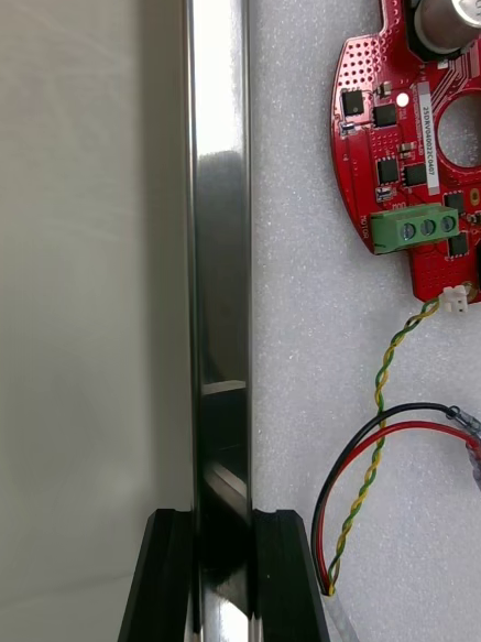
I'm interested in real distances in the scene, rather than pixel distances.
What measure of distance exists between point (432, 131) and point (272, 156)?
0.053 m

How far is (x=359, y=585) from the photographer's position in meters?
0.166

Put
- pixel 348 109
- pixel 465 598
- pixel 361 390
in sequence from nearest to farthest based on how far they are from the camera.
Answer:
pixel 348 109, pixel 361 390, pixel 465 598

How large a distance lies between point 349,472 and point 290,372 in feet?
0.148

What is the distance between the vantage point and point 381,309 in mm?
153

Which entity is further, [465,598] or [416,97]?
[465,598]

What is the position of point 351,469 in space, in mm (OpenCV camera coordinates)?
(40, 54, 160)

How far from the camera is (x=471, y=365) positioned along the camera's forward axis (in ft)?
0.545

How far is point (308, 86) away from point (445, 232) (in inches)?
2.55

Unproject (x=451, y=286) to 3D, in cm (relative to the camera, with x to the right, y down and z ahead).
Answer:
(7.3, -1.2, 15.1)

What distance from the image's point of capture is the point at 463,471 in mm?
170

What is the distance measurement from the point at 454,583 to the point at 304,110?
18.9 centimetres

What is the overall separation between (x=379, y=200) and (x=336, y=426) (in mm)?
79

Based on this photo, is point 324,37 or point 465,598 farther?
point 465,598

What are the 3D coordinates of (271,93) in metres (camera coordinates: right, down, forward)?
(0.010, -0.072, 0.135)

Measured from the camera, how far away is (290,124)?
0.450ft

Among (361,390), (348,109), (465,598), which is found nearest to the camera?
(348,109)

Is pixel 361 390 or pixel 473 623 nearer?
pixel 361 390

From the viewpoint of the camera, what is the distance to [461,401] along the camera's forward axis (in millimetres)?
167

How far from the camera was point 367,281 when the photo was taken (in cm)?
15.0

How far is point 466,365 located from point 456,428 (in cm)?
2.4

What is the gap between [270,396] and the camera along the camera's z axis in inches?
5.89

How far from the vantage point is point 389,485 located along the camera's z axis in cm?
16.2
